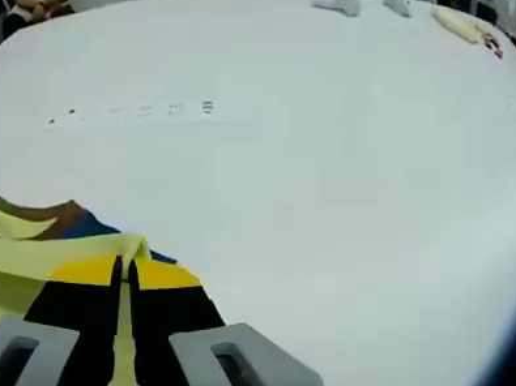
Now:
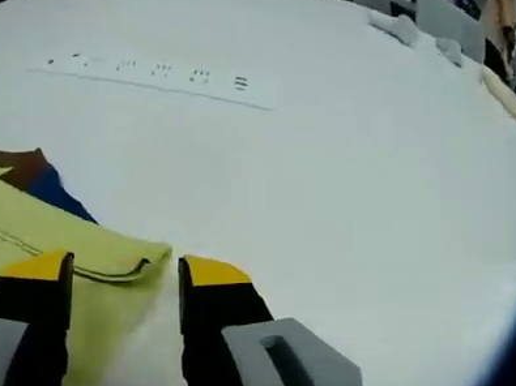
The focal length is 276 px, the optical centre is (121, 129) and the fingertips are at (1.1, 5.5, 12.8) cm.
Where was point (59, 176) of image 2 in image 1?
[95, 216]
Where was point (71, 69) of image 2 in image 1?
[70, 125]
